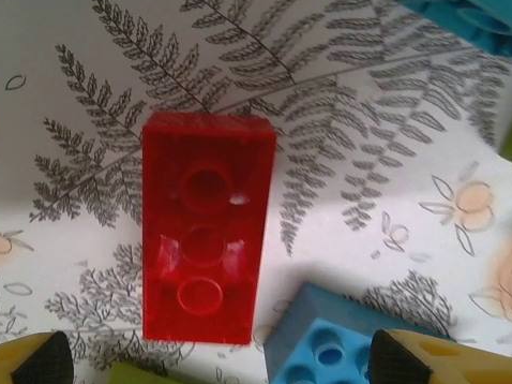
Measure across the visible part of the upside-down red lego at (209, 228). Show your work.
Actual size: about 3.2 cm
Edge pixels: (142, 225), (264, 231)
Size in the image = sqrt((264 - 142)^2 + (231 - 225)^2) = 122 px
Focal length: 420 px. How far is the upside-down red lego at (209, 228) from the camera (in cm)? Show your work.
Distance = focal length * actual size / size in the image = 420 * 3.2 / 122 = 11.0 cm
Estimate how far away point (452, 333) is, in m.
0.148
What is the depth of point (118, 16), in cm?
10.9
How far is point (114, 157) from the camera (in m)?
0.124
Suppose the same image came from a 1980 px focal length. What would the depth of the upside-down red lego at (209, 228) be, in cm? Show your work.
Distance = focal length * actual size / size in the image = 1980 * 3.2 / 122 = 51.9 cm
